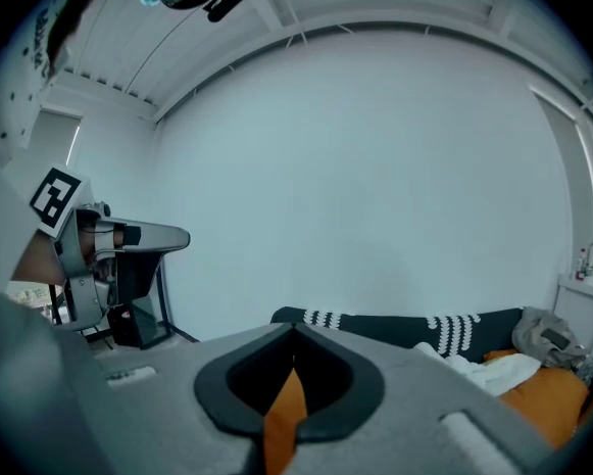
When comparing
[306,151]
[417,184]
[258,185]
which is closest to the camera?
[417,184]

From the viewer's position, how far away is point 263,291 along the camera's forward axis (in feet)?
2.762

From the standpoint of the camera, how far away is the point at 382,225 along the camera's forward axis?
638 mm

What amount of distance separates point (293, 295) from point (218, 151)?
3.690 feet

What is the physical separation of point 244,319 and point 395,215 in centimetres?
103.8

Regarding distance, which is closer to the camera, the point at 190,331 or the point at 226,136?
the point at 226,136

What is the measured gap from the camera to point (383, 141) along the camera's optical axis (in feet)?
2.071

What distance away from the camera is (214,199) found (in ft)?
3.259

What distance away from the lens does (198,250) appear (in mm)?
1049

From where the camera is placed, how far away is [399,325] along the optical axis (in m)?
0.548

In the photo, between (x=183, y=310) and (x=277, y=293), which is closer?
(x=277, y=293)

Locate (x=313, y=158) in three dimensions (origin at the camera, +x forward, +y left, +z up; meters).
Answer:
(0.754, -0.090, 0.409)

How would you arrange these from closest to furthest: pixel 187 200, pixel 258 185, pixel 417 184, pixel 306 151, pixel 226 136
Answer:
pixel 417 184 < pixel 306 151 < pixel 258 185 < pixel 226 136 < pixel 187 200

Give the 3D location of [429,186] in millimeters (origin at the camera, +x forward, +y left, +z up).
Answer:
(558, -599, 239)

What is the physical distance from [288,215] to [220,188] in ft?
1.812

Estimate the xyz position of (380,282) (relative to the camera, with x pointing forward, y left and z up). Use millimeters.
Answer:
(633, -381, -201)

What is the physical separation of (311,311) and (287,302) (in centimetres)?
14.6

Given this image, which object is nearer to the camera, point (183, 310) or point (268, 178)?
point (268, 178)

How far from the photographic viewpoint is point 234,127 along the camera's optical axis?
0.962m

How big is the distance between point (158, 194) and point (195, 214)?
0.838 metres

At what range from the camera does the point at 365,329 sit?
0.586 meters

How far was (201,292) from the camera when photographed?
1038 mm

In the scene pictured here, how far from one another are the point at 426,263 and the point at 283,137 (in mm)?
987
